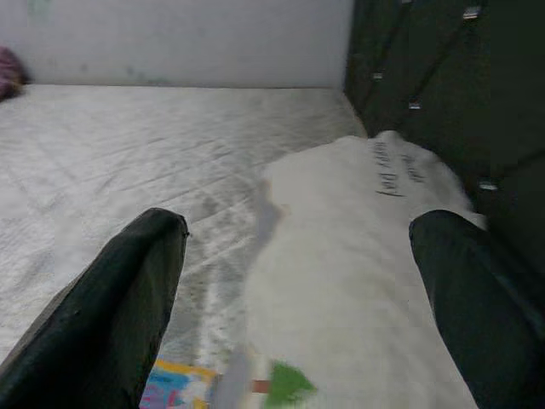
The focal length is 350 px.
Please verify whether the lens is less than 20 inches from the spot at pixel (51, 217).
Nope.
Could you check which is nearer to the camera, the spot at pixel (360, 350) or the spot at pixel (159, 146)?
The spot at pixel (360, 350).
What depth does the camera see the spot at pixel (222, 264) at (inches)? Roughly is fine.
22 inches.
